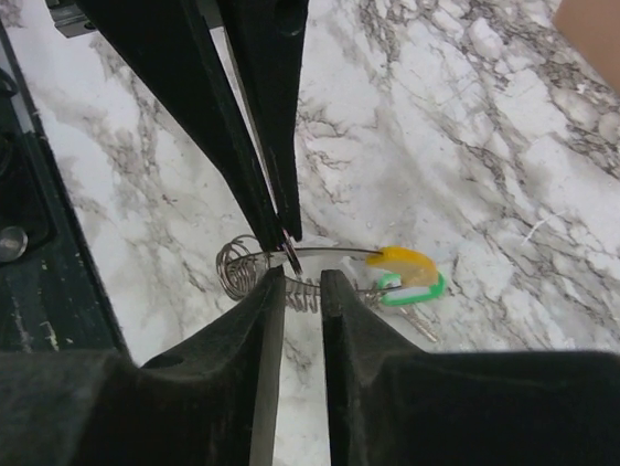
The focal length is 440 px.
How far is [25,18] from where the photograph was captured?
43.3 centimetres

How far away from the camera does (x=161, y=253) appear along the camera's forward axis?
346 mm

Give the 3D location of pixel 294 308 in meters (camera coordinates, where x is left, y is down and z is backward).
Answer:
(0.011, 0.055, -0.317)

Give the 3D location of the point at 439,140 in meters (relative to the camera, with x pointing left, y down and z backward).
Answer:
(-0.100, -0.071, -0.330)

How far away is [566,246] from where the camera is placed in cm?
29.5

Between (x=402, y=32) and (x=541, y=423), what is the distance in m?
0.379

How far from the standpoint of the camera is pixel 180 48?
0.090 m

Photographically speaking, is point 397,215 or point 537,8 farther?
point 537,8

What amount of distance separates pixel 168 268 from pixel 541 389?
13.20 inches

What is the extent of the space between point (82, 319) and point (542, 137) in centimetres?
37.9

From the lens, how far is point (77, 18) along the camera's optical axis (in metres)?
0.131

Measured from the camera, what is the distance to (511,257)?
0.300 m

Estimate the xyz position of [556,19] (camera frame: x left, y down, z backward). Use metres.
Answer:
(-0.195, -0.169, -0.330)

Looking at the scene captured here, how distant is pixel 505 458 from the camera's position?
29 mm

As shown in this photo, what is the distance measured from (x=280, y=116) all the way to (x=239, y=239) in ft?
0.748

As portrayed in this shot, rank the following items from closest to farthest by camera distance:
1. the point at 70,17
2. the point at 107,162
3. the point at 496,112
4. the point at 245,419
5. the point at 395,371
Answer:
the point at 395,371
the point at 245,419
the point at 70,17
the point at 496,112
the point at 107,162

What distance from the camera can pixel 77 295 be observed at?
34.9cm

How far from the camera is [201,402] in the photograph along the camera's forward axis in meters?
0.047

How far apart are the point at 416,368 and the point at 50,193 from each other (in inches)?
16.37

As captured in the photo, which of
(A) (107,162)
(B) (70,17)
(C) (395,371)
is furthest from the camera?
(A) (107,162)

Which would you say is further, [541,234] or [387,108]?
[387,108]

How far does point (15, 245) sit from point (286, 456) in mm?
276
